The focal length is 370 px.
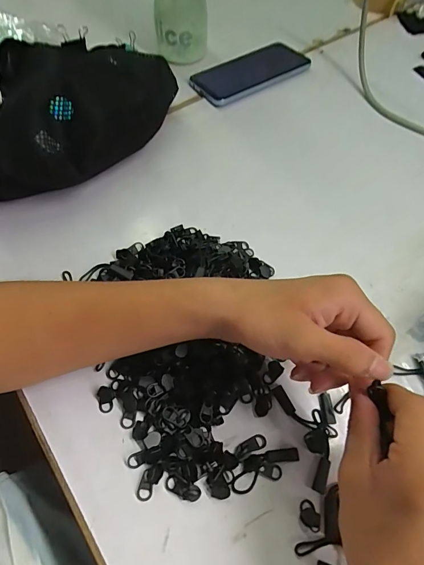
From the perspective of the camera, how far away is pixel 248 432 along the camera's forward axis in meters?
0.29

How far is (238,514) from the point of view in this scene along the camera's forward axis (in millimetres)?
261

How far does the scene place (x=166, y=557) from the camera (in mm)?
248

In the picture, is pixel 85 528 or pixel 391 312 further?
pixel 391 312

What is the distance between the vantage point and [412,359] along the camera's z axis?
320mm

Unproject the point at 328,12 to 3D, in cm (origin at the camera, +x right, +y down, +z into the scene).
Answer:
(22.8, -52.8, 71.9)

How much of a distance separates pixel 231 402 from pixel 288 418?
0.156 ft

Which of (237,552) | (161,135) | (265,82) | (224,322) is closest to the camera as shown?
(224,322)

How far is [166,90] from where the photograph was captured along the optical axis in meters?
0.40

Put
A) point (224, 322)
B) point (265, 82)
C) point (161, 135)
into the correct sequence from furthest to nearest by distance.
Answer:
1. point (265, 82)
2. point (161, 135)
3. point (224, 322)

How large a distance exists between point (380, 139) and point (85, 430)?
0.46 meters

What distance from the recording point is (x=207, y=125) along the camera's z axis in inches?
18.08

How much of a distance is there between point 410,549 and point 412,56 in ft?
2.04

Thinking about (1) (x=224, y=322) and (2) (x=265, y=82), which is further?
(2) (x=265, y=82)

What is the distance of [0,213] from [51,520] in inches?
12.14

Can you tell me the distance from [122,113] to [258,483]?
33.6 centimetres

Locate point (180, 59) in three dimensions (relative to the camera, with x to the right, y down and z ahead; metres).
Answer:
(-0.044, -0.314, 0.516)

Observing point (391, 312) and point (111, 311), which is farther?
point (391, 312)

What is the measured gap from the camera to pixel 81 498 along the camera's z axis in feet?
0.87

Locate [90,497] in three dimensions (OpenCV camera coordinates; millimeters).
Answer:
(-87, 155, 265)

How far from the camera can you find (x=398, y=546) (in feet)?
0.55

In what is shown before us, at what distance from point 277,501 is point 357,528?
9.3cm

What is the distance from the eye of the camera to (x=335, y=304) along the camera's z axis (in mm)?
215
